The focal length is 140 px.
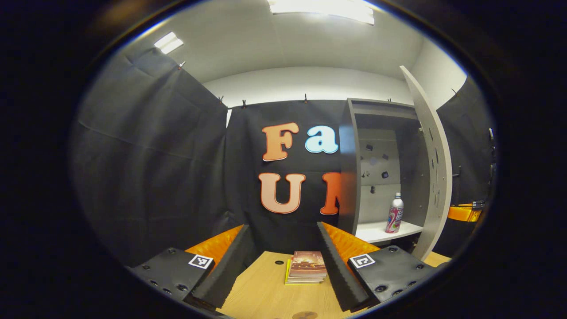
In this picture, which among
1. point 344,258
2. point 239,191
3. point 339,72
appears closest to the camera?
point 344,258

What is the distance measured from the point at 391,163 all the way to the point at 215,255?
2.681 ft

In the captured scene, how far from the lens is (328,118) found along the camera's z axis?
75.4 cm

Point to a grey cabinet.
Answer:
(350,177)

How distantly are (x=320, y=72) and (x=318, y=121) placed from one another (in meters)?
1.20

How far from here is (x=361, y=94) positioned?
132.4 centimetres

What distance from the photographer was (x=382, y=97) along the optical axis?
128.5 cm

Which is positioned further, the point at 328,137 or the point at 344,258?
the point at 328,137

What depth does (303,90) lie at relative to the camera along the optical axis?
4.619 ft

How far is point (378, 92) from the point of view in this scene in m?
1.29

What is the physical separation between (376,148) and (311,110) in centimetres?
43.7

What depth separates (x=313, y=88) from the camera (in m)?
1.39

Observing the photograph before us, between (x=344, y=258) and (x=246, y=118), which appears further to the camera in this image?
(x=246, y=118)

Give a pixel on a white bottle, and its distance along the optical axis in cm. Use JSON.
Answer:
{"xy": [394, 213], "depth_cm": 35.6}

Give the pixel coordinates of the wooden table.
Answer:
(261, 292)

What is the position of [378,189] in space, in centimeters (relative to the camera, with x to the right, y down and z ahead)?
(47.4, 16.7, 57.9)

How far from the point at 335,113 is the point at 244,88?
4.325 feet

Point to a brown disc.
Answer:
(304,315)

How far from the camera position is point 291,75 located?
1.45 m

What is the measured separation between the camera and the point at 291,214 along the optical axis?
71.2 centimetres

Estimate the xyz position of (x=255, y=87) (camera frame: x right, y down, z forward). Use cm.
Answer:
(-33.1, -101.0, 150.3)
